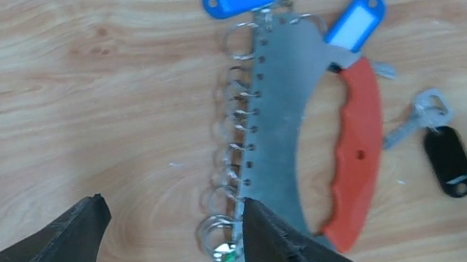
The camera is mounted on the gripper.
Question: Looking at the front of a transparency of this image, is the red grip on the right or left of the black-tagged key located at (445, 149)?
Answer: left

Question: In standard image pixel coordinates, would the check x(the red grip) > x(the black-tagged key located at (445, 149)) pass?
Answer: no

